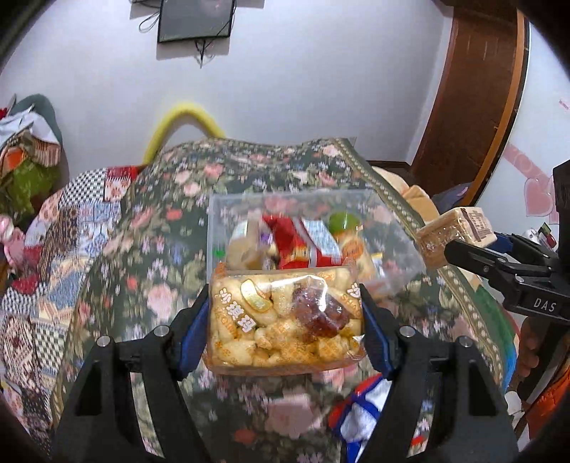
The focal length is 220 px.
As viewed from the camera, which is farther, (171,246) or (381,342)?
(171,246)

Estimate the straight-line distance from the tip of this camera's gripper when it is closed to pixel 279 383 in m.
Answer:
0.133

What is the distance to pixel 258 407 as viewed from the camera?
165 mm

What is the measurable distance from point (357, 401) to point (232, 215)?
277mm

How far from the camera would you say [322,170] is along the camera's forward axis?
521 millimetres

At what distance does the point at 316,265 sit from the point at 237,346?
164 millimetres

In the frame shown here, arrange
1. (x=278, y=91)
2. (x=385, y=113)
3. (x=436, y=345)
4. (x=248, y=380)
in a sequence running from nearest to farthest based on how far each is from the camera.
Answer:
(x=436, y=345), (x=248, y=380), (x=278, y=91), (x=385, y=113)

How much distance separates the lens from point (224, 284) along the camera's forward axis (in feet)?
0.307

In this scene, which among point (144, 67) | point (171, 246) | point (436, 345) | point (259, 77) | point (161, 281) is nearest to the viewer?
point (436, 345)

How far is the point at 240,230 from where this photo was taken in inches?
9.63

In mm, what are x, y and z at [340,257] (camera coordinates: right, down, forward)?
(65, 32, 253)

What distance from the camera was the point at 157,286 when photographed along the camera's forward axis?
24.3 cm

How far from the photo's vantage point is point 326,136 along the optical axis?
1.559 m

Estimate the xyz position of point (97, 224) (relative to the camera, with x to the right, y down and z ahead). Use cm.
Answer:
(-63.4, -1.8, 53.4)

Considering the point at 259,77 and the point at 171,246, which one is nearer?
the point at 171,246

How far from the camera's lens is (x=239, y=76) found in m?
1.030

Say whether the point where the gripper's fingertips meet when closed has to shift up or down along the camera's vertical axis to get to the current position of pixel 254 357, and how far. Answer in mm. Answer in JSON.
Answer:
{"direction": "down", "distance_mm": 20}

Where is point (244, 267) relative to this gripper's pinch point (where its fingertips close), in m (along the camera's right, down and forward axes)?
(-0.039, 0.001, 0.074)

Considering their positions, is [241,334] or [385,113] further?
[385,113]

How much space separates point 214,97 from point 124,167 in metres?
0.742

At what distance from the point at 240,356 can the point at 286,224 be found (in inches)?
8.02

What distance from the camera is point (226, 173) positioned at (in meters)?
0.406

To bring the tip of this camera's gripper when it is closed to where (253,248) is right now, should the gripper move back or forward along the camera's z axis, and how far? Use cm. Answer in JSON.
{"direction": "forward", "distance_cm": 8.1}

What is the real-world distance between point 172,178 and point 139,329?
319mm

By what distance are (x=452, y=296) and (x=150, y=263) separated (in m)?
0.459

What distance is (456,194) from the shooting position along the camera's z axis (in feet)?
4.284

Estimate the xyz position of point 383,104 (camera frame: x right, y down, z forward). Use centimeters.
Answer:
(81.9, -105.1, 148.6)
